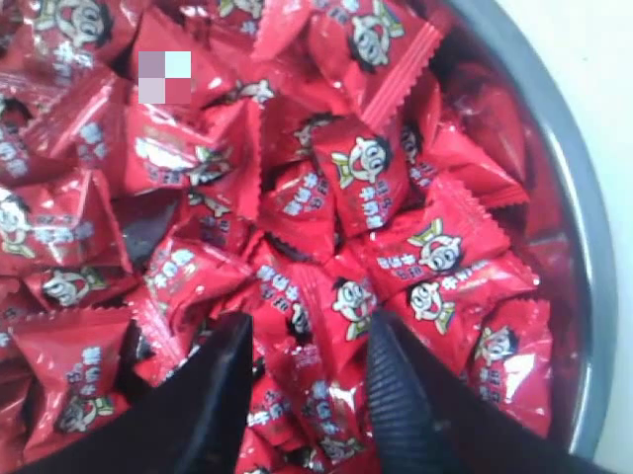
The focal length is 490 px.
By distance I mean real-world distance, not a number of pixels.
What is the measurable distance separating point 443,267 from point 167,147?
0.08 meters

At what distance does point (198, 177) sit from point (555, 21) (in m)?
0.12

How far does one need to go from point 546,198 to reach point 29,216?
0.424 feet

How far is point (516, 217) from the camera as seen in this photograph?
0.455 feet

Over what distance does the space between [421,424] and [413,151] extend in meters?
0.08

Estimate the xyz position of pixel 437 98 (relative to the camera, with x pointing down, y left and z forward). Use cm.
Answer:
(-3.1, -3.2, 12.7)

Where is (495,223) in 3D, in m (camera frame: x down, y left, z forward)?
(0.002, -0.049, 0.134)

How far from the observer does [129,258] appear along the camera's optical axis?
13.3cm

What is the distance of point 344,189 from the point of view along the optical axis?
0.13m

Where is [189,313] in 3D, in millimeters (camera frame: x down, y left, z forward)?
(26, 34, 132)

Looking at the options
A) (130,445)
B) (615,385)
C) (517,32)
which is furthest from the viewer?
(615,385)

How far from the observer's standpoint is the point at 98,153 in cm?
12.2

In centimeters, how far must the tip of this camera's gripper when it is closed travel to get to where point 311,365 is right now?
1.9

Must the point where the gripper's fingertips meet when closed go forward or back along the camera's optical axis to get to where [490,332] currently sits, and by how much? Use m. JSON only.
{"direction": "forward", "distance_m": 0.022}

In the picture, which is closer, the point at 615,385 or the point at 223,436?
the point at 223,436

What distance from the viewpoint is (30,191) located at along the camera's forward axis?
123 millimetres

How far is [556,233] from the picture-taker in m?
0.13

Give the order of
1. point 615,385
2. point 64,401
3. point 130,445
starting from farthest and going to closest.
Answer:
1. point 615,385
2. point 64,401
3. point 130,445

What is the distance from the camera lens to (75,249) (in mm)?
122

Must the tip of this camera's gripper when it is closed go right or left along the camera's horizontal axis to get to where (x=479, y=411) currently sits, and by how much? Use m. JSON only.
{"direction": "right", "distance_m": 0.026}

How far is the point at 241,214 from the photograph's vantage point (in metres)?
0.13

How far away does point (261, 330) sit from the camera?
0.460ft

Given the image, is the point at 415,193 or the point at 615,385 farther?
the point at 615,385

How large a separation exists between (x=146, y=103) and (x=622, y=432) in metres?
0.18

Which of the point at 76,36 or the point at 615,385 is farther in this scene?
the point at 615,385

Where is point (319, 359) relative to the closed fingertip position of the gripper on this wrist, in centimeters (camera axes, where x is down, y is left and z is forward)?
(0.8, -0.2, 1.4)

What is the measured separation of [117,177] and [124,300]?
1.61 inches
